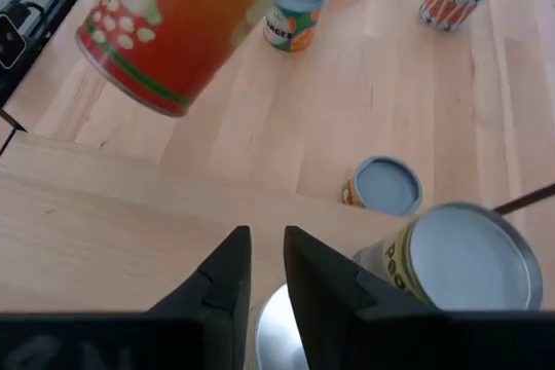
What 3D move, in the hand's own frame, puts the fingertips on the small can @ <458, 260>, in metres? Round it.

Right by 0.11 m, then down by 0.04 m, then forward by 0.05 m

